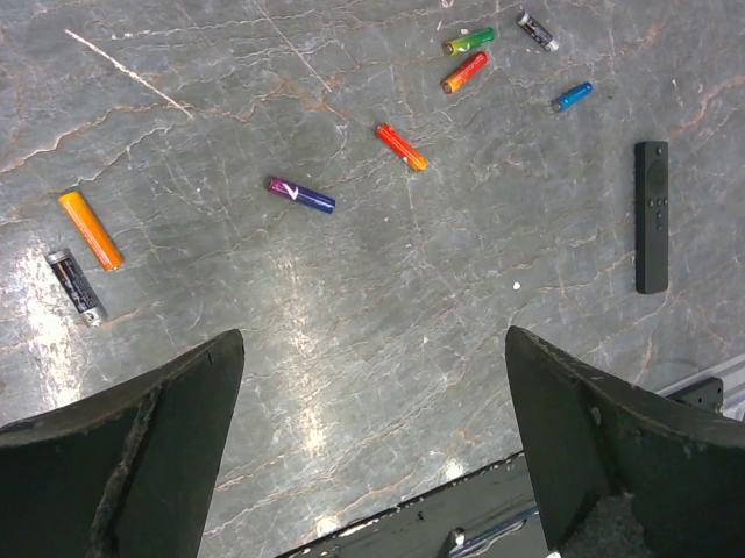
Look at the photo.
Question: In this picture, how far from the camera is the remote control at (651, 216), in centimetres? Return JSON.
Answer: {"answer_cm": 44.6}

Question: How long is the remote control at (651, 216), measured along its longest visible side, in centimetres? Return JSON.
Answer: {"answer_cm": 15.0}

